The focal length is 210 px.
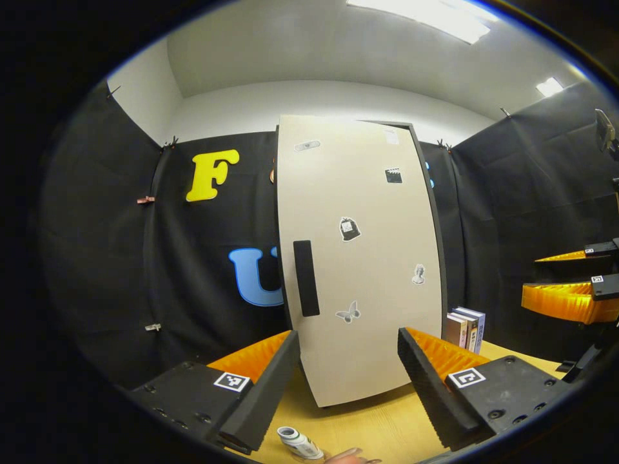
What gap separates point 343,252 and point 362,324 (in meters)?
0.19

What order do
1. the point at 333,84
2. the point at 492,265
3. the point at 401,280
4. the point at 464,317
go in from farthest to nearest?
1. the point at 333,84
2. the point at 492,265
3. the point at 464,317
4. the point at 401,280

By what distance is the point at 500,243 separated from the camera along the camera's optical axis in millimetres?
805

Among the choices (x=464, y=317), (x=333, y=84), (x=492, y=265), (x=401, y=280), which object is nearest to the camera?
(x=401, y=280)

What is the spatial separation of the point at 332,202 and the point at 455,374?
1.409 ft

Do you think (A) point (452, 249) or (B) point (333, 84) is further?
(B) point (333, 84)

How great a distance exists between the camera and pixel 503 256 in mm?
776

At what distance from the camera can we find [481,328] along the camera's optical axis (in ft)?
1.49

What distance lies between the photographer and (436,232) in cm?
41.5

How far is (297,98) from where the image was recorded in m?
1.24

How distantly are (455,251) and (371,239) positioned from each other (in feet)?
2.99

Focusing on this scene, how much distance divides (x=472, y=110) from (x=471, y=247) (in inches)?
75.21

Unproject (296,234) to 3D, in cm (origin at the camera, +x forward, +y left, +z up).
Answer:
(45.5, 3.0, -0.7)

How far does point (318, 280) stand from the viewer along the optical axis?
434 millimetres

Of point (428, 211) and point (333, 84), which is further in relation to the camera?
point (333, 84)

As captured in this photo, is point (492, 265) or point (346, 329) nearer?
point (346, 329)

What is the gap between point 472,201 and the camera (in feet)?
3.18

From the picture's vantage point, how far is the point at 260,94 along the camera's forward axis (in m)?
1.22

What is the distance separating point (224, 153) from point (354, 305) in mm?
1069

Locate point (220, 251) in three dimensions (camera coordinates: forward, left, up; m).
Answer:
(0.908, 0.421, -0.102)

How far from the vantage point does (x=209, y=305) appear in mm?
862

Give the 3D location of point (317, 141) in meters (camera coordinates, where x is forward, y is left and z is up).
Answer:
(0.493, -0.013, 0.268)

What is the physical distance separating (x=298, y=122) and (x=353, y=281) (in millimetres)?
501
